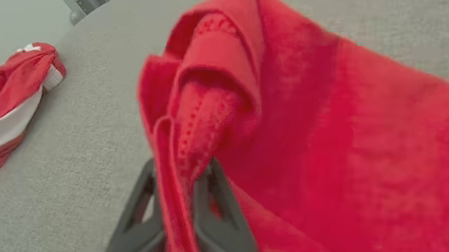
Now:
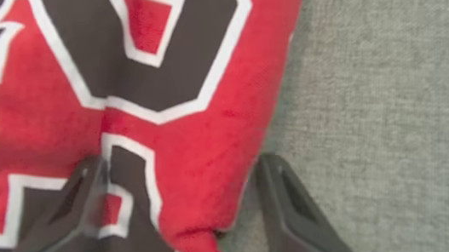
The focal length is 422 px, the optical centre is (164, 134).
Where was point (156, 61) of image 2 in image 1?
out of view
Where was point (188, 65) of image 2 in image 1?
out of view
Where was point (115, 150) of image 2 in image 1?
out of view
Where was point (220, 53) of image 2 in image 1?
out of view
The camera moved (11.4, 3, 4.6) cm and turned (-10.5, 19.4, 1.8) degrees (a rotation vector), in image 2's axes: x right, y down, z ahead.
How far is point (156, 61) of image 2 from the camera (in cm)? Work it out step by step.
Same point in image 1: out of view, so can't triangulate
Estimated depth ≈ 9.3 cm
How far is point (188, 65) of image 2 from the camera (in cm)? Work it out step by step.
Same point in image 1: out of view, so can't triangulate
Estimated depth ≈ 8.9 cm
